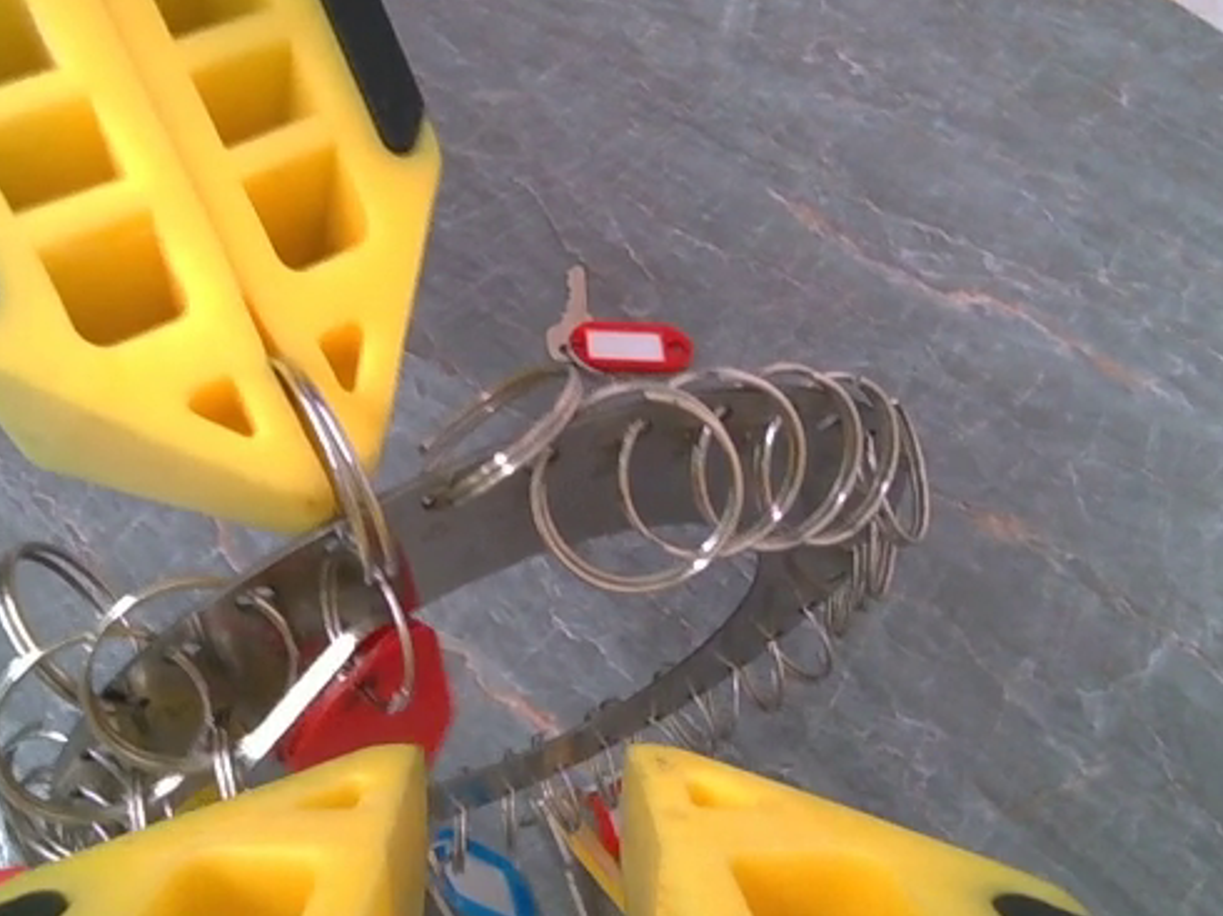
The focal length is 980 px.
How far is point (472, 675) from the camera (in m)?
0.305
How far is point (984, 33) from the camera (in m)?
0.531
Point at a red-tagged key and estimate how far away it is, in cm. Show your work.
Position in the image: (605, 345)
Edges: (569, 345), (692, 351)
Span in the image = √((692 − 569)² + (351 − 345)²) = 123 px
Real span ≈ 4.9 cm
Depth = focal length × real span / span in the image = 980 × 4.9 / 123 = 39.0 cm
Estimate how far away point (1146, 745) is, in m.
0.298
